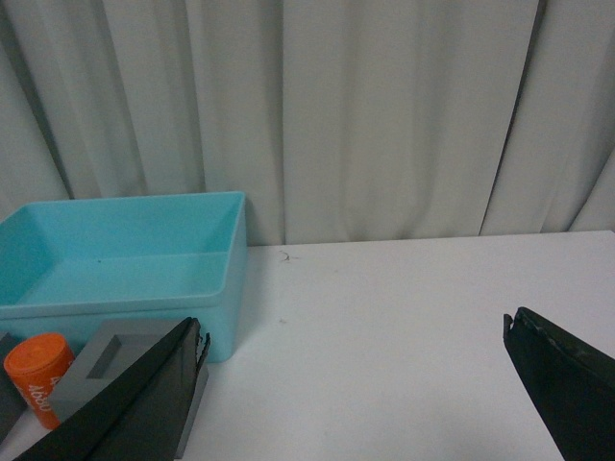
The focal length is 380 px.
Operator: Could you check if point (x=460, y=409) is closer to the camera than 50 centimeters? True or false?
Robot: True.
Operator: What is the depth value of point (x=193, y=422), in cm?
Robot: About 36.0 centimeters.
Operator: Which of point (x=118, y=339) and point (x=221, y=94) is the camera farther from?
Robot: Point (x=221, y=94).
